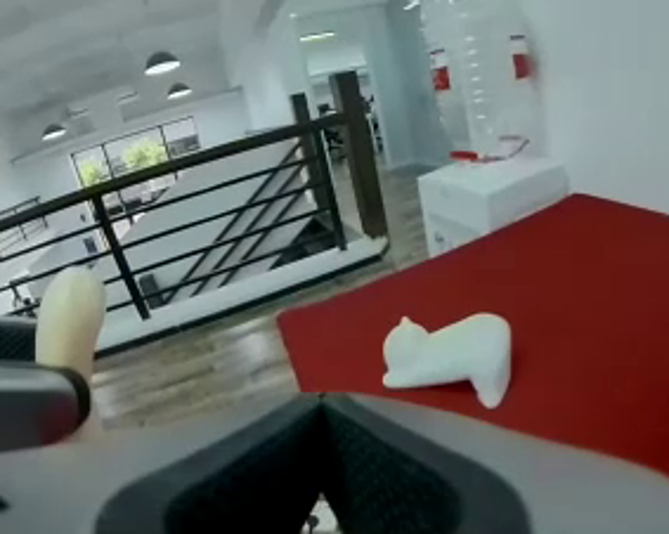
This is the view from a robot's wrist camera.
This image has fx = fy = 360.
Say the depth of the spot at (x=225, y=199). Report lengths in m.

2.8 meters

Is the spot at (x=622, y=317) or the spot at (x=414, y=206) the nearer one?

the spot at (x=622, y=317)

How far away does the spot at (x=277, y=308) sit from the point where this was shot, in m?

2.2 meters

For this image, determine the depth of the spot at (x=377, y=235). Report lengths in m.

2.4 meters

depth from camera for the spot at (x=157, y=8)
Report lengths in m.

4.1 meters

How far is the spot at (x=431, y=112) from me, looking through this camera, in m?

4.1 meters

